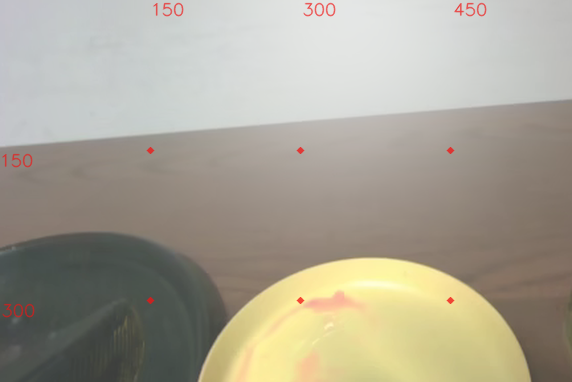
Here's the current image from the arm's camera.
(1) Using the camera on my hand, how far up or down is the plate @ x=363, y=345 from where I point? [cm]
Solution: down by 15.1 centimetres
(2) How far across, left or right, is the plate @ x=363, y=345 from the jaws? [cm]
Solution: right by 1.4 centimetres
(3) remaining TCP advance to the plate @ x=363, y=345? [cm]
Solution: 13.8 centimetres
